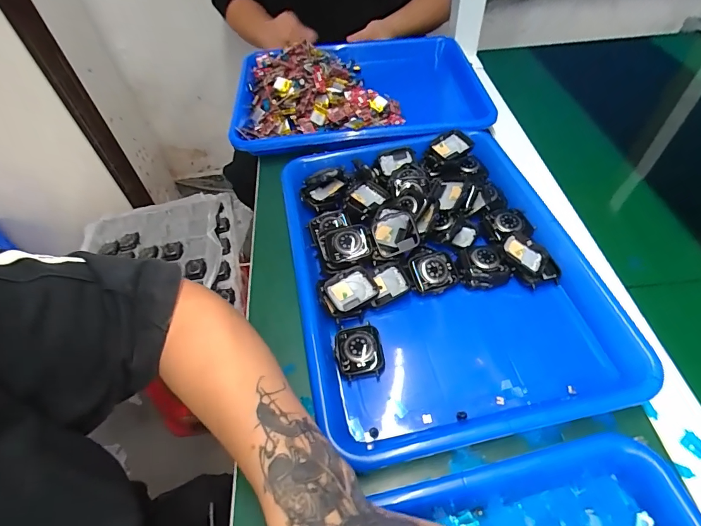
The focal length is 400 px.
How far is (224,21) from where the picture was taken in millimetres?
1022

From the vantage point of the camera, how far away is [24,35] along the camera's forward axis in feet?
2.877

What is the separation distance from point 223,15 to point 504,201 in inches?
36.79

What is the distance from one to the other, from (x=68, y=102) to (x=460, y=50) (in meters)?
0.958

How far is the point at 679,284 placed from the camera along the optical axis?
0.944 metres

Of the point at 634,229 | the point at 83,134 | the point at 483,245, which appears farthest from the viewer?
the point at 83,134

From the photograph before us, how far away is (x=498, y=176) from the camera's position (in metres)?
0.431

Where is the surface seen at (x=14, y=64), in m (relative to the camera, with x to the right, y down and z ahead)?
(-0.763, -0.452, 0.904)

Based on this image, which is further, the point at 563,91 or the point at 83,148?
the point at 83,148

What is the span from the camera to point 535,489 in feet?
0.844

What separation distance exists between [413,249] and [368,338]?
3.84 inches

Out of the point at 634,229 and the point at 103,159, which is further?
the point at 103,159

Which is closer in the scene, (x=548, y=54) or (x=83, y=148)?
(x=548, y=54)

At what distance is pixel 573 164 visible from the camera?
0.855m

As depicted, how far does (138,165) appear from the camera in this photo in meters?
1.243

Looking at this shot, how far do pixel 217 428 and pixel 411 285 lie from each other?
0.189 meters

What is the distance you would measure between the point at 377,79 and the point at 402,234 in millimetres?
359

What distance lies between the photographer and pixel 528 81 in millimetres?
703

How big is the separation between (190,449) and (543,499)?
966 mm

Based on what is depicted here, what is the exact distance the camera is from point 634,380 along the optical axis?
0.922 feet

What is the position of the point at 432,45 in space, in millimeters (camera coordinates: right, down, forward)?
(124, -332, 607)

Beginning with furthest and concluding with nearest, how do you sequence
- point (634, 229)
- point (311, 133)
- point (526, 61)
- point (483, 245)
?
point (634, 229) → point (526, 61) → point (311, 133) → point (483, 245)

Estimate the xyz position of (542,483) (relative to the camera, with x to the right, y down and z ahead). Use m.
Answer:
(0.123, 0.142, 0.256)
